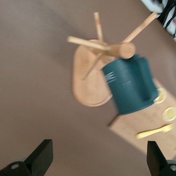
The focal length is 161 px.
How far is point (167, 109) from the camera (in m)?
0.618
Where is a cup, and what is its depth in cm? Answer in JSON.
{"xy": [132, 85], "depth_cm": 27.1}
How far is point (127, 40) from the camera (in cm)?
29.2
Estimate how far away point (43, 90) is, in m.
0.501
